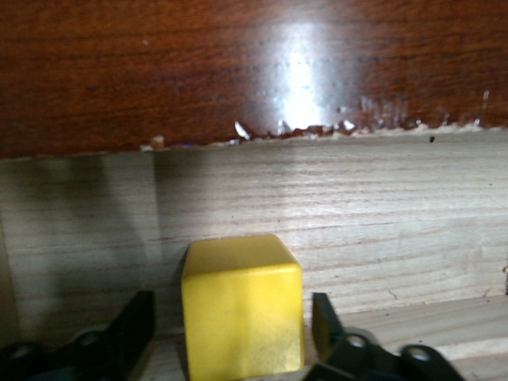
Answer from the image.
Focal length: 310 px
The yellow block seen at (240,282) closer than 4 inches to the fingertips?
Yes.
